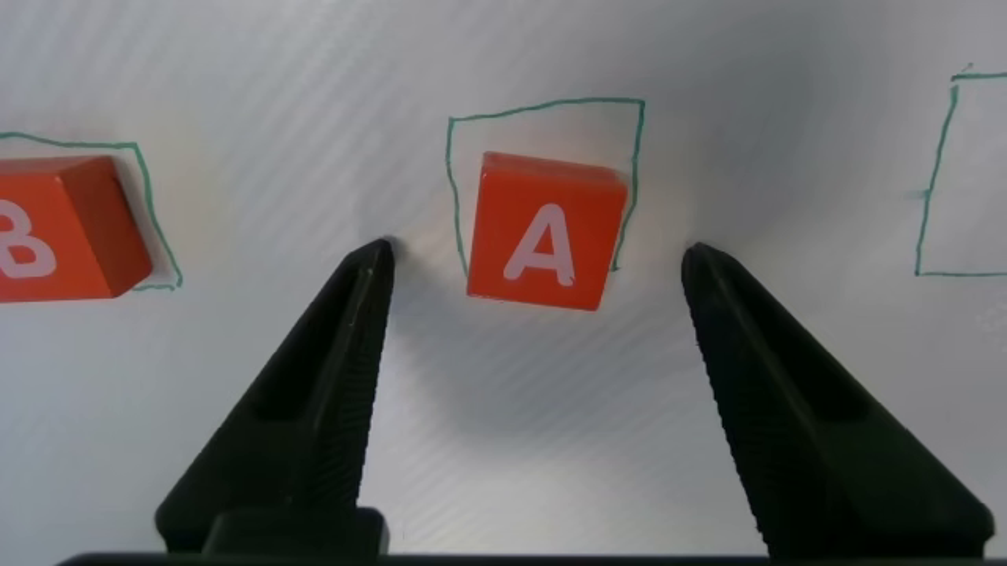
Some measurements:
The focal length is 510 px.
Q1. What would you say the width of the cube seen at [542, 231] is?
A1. 29 mm, roughly.

